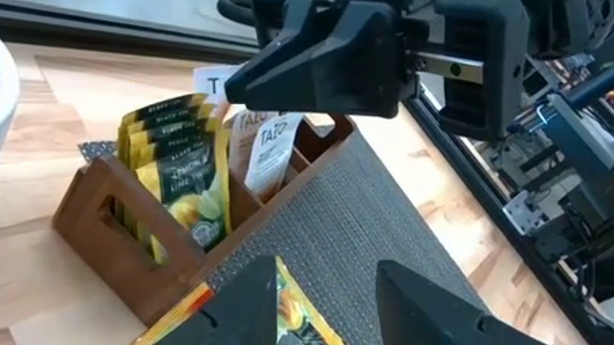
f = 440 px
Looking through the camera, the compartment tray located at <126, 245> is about 20.8 centimeters away.
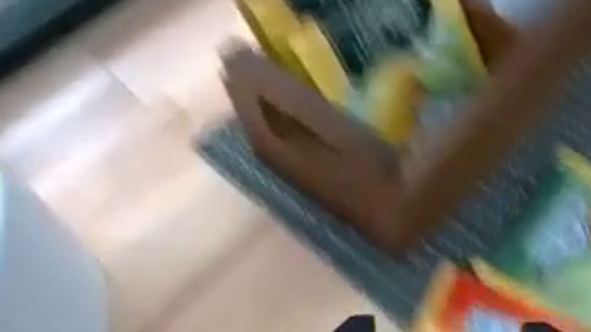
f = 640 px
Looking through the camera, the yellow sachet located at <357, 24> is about 20.5 centimeters away.
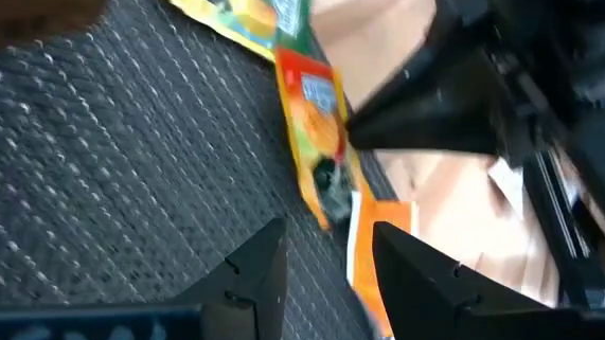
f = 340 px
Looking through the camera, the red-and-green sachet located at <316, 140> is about 16.4 centimeters away.
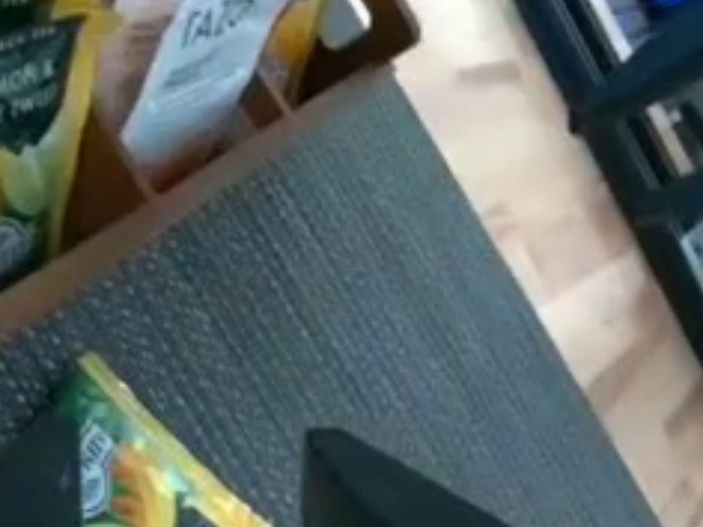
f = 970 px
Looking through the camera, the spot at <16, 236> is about 22.5 centimeters away.
